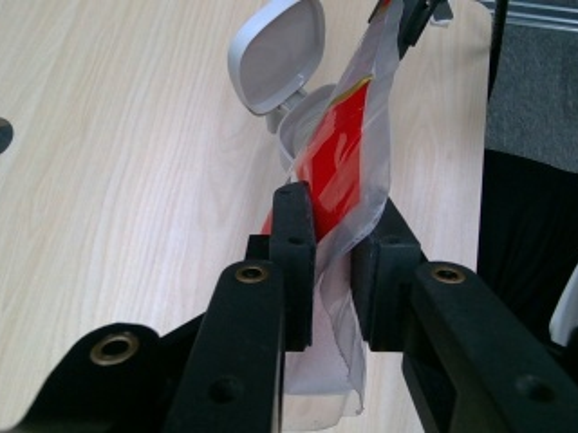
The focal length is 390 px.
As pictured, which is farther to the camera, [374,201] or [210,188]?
[210,188]

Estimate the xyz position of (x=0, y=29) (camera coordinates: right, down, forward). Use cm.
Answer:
(-34.2, -22.2, 47.0)

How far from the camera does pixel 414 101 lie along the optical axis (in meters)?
0.40

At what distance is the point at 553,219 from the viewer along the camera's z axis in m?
0.42

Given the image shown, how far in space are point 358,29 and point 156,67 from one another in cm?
22.9

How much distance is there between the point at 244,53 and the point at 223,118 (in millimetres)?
191

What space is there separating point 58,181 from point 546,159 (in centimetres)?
108.2

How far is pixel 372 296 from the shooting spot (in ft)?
0.28

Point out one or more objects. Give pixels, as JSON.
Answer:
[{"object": "crumpled pouch", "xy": [344, 166]}]

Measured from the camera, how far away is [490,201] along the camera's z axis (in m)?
0.44

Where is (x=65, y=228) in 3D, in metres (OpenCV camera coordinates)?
(-0.221, 0.012, 0.392)

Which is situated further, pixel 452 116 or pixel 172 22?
pixel 172 22

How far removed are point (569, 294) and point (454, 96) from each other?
0.769 feet

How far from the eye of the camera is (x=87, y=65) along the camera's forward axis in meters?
0.45

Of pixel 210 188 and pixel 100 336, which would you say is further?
pixel 210 188

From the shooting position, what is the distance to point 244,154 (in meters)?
0.40

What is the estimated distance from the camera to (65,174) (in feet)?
1.34

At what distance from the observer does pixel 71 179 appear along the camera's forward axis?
0.41 meters
